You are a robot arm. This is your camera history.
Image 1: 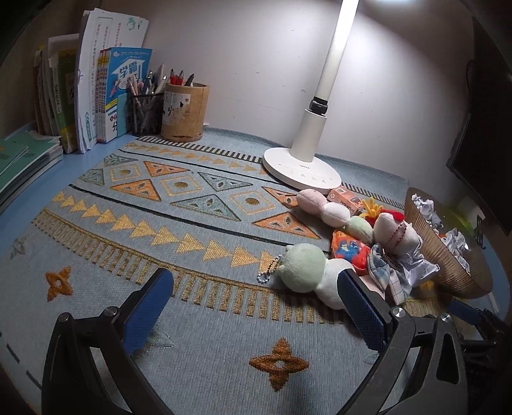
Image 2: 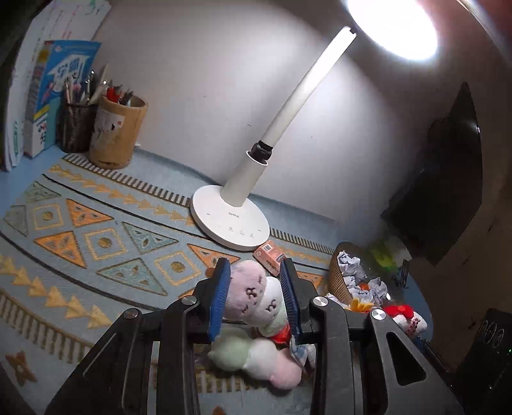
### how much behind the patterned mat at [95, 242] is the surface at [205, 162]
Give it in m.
The range offset of the surface at [205, 162] beyond the patterned mat at [95, 242] is 0.218m.

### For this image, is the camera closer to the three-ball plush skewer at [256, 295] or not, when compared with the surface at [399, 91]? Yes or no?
yes

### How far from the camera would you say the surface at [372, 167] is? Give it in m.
The scene depth at the surface at [372, 167] is 0.462m.

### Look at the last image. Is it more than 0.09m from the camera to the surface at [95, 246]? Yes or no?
yes

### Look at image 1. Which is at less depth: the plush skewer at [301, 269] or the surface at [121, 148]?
Between the plush skewer at [301, 269] and the surface at [121, 148], the one closer to the camera is the plush skewer at [301, 269].

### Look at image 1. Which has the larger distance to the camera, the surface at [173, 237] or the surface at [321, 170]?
Between the surface at [173, 237] and the surface at [321, 170], the greater distance from the camera belongs to the surface at [321, 170].

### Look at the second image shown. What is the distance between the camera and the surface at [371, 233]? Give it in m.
Measured from the camera, the surface at [371, 233] is 0.636m away.

